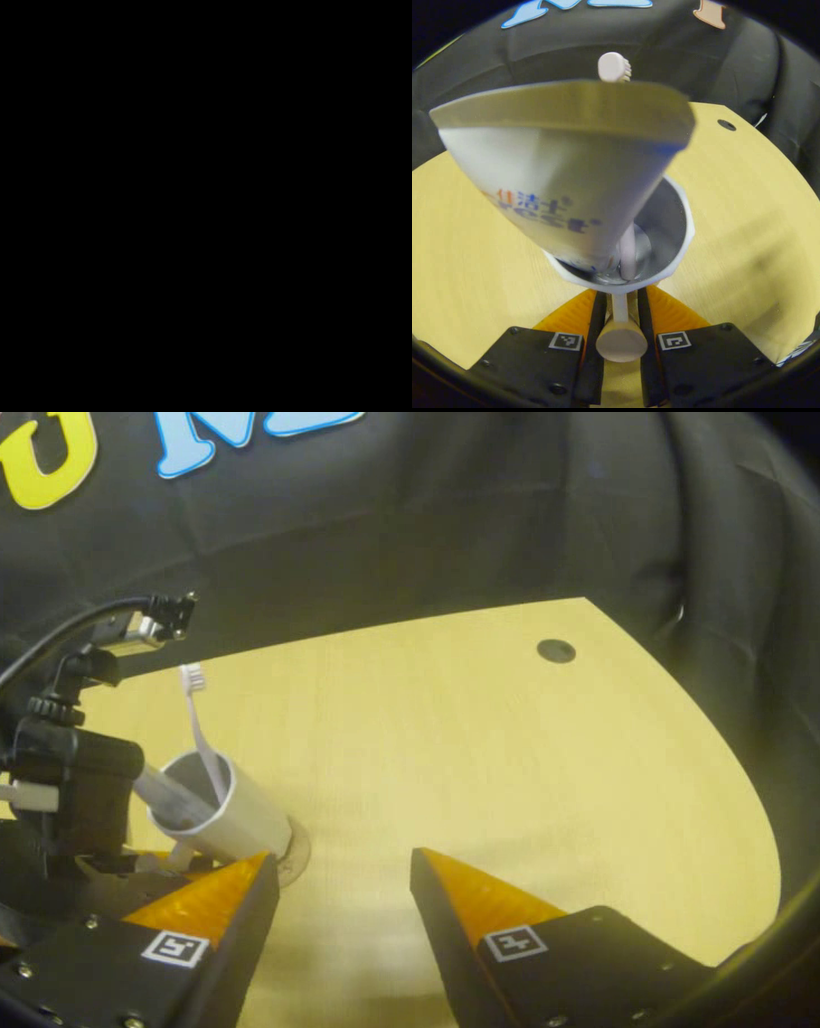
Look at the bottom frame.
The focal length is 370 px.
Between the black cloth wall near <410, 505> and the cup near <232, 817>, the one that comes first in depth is the cup.
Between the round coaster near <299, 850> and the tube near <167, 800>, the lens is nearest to the tube.
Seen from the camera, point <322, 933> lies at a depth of 234mm.
